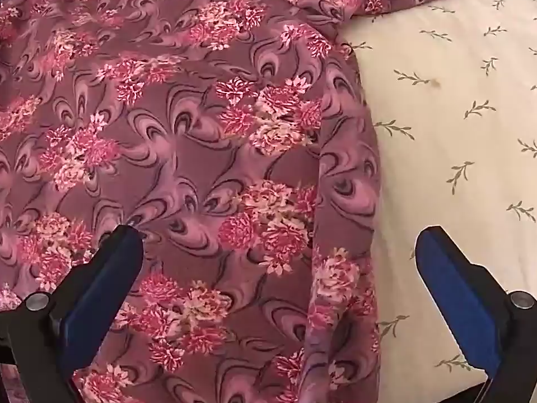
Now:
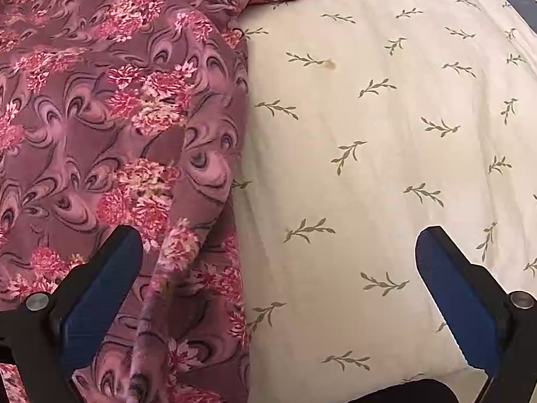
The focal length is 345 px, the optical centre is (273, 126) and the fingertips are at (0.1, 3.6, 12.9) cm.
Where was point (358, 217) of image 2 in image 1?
[471, 234]
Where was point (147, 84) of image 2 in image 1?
[261, 100]
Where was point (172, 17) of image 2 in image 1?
[277, 28]
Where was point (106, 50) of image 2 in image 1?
[203, 59]
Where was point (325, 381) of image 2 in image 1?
[436, 382]
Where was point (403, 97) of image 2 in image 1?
[502, 119]
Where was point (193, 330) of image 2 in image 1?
[341, 350]
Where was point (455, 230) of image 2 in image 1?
out of view
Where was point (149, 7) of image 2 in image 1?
[246, 15]
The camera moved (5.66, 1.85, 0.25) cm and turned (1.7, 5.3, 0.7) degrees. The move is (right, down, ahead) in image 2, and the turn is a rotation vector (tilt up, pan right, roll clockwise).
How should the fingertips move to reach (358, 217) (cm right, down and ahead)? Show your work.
Match in image 1: (471, 234)
Lens distortion: too large to triangulate
Depth by eye ~ 18.2 cm
Right of the camera ~ 4.7 cm
Down from the camera ~ 5.0 cm
From the fingertips = (right, down, depth) - fingertips = (4.7, 5.0, 18.2) - (0.1, 3.6, 12.9) = (4.6, 1.4, 5.3) cm
Would closing now pinch that exact spot? no
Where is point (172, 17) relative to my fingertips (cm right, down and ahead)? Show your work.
Match in image 1: (277, 28)
Lens distortion: too large to triangulate
Depth by eye ~ 24.8 cm
Right of the camera ~ -7.7 cm
Down from the camera ~ -8.4 cm
From the fingertips = (right, down, depth) - fingertips = (-7.7, -8.4, 24.8) - (0.1, 3.6, 12.9) = (-7.8, -12.0, 11.9) cm
Would closing now pinch that exact spot? no
